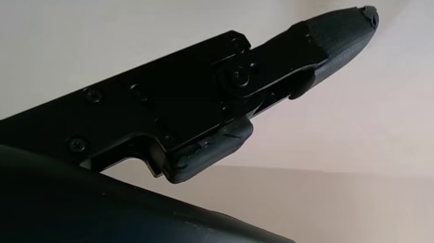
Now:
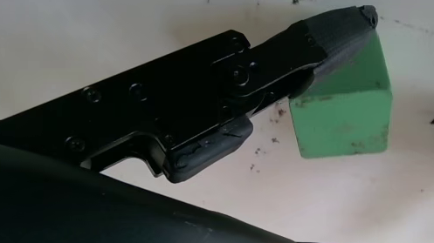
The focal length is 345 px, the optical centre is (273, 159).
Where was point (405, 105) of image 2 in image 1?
out of view
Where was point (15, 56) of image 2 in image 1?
out of view
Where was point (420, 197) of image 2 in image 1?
out of view
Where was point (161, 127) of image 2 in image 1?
on the gripper
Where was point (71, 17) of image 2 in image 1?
out of view
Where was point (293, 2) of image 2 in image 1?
out of view
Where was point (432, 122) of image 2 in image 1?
out of view
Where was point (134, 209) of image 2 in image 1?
on the gripper
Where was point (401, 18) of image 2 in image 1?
out of view
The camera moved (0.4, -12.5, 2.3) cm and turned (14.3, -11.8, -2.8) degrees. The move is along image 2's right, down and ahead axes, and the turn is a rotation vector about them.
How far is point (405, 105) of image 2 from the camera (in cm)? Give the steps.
In image 1: out of view, so can't triangulate
Depth by eye ≈ 22.0 cm
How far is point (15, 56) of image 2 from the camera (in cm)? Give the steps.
In image 1: out of view, so can't triangulate
Depth by eye ≈ 20.2 cm
